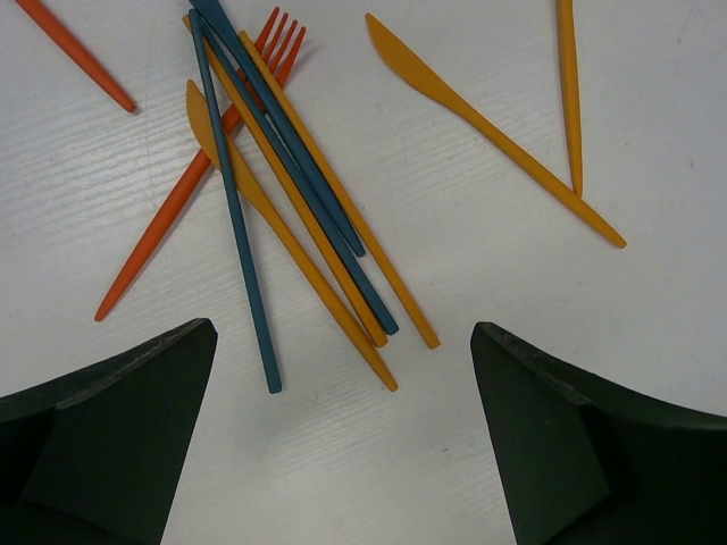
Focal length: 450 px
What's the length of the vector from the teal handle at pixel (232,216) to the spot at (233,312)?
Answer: About 5.1 cm.
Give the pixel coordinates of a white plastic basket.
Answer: I can't tell, because I don't see any white plastic basket.
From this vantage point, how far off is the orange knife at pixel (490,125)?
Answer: About 23.5 cm.
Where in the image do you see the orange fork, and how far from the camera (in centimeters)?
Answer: (172,209), 21.9 cm
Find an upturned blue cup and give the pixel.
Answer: I'd need a view that shows the upturned blue cup, and this one doesn't.
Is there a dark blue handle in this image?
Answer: Yes.
